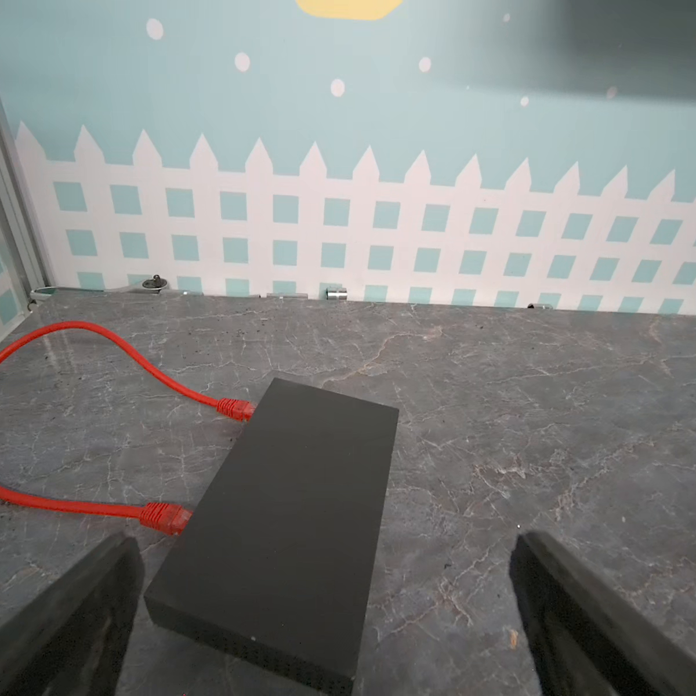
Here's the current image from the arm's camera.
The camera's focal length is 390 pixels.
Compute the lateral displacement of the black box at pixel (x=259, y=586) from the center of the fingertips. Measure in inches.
1.1 inches to the left

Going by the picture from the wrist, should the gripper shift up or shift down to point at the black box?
down

